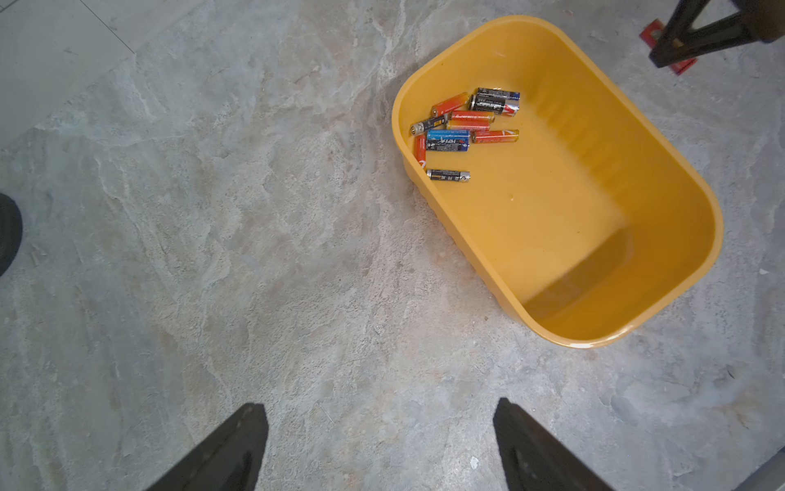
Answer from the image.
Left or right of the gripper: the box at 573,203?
Right, I think.
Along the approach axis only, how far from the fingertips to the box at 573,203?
Around 19.1 centimeters to go.
